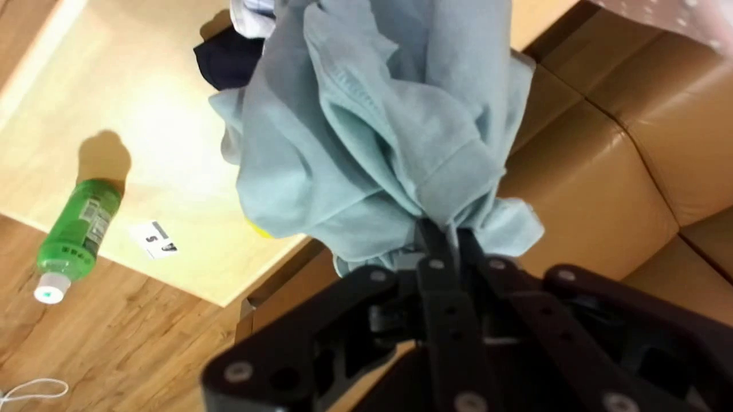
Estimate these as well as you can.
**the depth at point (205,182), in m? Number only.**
0.698

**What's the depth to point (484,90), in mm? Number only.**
166

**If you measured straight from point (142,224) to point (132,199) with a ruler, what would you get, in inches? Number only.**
2.1

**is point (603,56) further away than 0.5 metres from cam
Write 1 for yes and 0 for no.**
1

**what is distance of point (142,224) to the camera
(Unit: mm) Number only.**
725

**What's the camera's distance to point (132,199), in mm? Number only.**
694

